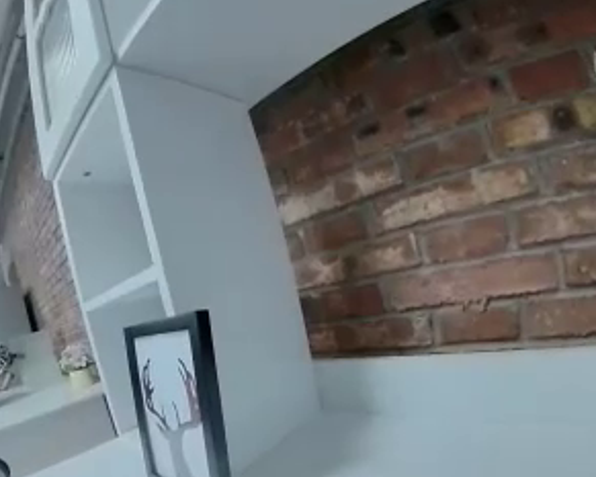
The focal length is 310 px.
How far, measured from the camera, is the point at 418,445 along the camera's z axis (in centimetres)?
29.9

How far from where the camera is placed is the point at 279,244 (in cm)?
46.0

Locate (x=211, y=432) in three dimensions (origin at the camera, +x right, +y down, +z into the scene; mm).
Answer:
(-65, 160, 216)

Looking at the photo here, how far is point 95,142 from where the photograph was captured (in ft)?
1.346

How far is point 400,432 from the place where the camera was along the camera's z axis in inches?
13.13

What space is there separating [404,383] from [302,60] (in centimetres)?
46.0

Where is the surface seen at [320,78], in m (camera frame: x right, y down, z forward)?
(0.046, -0.267, 0.537)

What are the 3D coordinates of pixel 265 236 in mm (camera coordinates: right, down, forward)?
(-44, -4, 438)

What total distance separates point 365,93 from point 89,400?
1158 millimetres

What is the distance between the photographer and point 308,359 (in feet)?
1.457

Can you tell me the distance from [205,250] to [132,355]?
0.153 meters

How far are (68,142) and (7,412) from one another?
1119mm

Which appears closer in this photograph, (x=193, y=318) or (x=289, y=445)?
(x=193, y=318)

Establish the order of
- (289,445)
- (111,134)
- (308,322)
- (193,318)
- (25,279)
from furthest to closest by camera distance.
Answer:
(25,279), (308,322), (111,134), (289,445), (193,318)

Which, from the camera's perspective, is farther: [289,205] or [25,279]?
[25,279]

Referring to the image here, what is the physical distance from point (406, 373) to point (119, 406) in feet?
1.508

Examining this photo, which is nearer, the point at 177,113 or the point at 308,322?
the point at 177,113

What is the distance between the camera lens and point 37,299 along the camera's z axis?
1625 mm

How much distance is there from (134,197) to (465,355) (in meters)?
0.610

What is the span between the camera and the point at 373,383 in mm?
407

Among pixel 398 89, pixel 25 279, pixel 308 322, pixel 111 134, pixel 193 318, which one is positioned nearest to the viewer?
pixel 193 318

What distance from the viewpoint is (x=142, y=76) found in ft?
1.134

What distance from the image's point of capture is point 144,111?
331 millimetres
